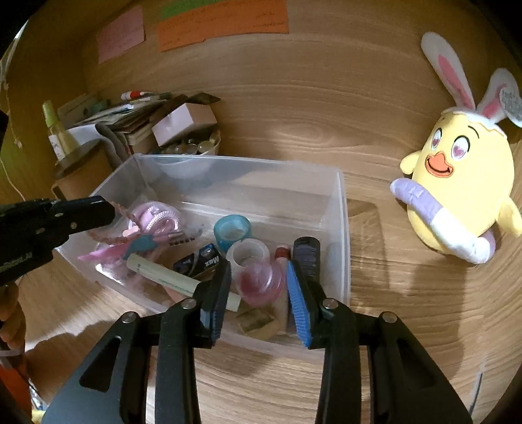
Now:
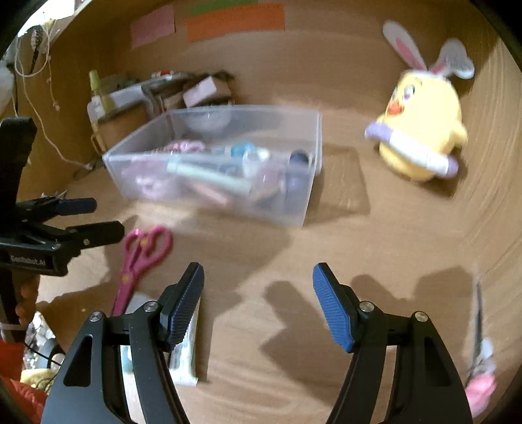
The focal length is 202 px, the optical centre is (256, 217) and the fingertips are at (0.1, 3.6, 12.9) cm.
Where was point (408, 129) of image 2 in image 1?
[452, 202]
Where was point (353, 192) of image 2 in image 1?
[373, 278]
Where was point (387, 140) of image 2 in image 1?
[426, 216]
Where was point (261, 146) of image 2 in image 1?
[255, 217]
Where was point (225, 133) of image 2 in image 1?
[210, 179]
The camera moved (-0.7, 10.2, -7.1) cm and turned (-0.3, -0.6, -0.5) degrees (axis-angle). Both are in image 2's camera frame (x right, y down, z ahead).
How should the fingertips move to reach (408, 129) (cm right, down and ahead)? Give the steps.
Match in image 1: (452, 202)
Lens distortion: too large to triangulate
Depth ≈ 18.9 cm
Right of the camera ≈ 19.8 cm
Down from the camera ≈ -11.5 cm
From the fingertips = (right, down, depth) − fingertips = (19.8, -11.5, 18.9) − (0.1, 3.6, 12.9) = (19.7, -15.1, 6.0) cm
Between the fingers? no
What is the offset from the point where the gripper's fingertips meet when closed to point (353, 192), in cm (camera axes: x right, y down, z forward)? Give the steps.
Match in image 1: (373, 278)
Lens distortion: too large to triangulate
Depth ≈ 23.6 cm
Right of the camera ≈ 12.3 cm
Down from the camera ≈ -3.1 cm
From the fingertips = (right, down, depth) − fingertips = (12.3, -3.1, 23.6) − (0.1, 3.6, 12.9) = (12.2, -6.7, 10.7) cm
Between the fingers? no
